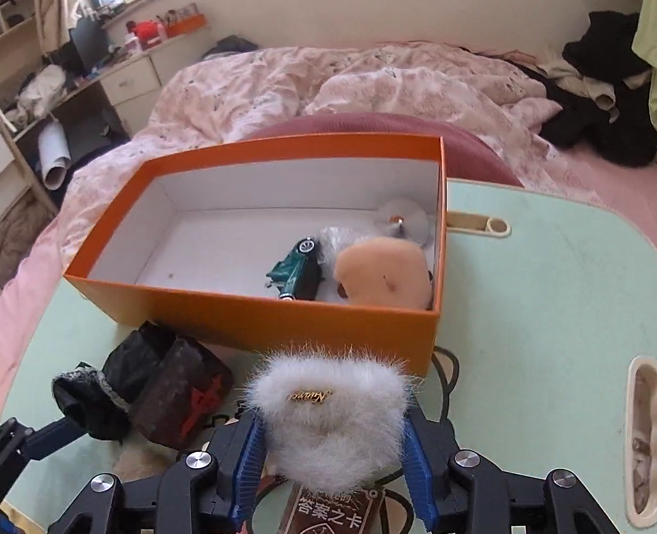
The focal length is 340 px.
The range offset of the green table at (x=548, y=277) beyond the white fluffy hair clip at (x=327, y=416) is 0.096 metres.
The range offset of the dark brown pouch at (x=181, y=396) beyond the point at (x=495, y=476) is 0.096 metres.
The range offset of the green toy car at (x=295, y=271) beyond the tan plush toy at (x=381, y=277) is 0.035 metres.
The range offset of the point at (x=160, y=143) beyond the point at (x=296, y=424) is 0.622 metres.
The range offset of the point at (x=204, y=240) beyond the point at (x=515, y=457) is 0.132 metres.
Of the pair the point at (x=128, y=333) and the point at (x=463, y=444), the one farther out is the point at (x=128, y=333).
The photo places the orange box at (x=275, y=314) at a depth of 0.149 metres.
